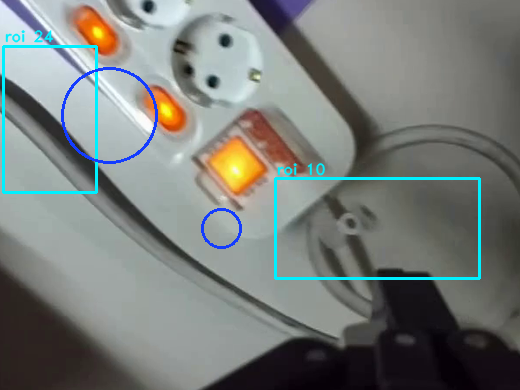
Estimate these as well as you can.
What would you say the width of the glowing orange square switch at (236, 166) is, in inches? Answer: Approx. 0.8 in
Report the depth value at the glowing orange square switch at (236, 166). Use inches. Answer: Approx. 11.3 in
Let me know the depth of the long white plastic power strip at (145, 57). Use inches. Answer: Approx. 10.8 in
